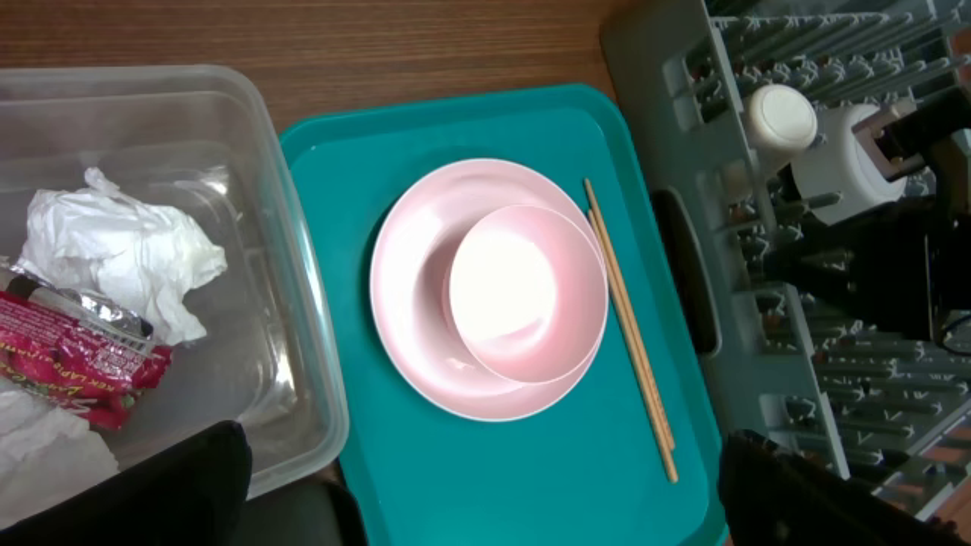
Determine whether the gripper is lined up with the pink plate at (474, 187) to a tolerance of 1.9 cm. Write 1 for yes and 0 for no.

0

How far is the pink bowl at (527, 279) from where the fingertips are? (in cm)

Around 28.3 cm

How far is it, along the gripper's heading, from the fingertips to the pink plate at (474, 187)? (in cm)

Around 28.2 cm

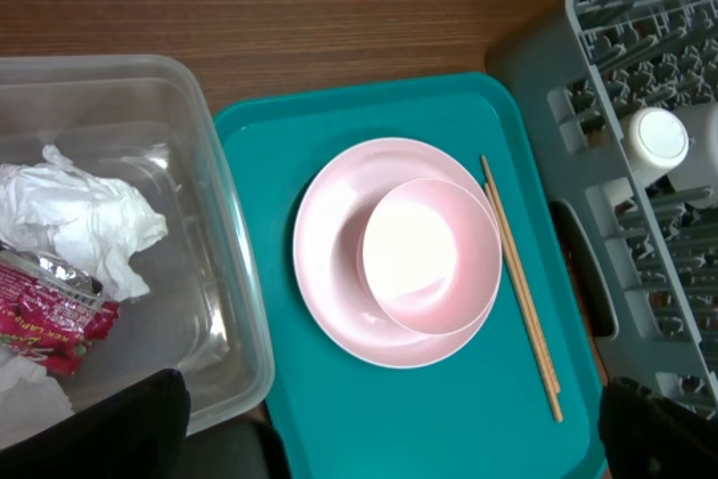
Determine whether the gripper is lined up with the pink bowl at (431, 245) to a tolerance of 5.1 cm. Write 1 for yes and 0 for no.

0

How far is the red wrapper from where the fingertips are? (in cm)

Around 22.8 cm

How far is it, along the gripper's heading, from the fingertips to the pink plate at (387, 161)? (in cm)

Around 28.3 cm

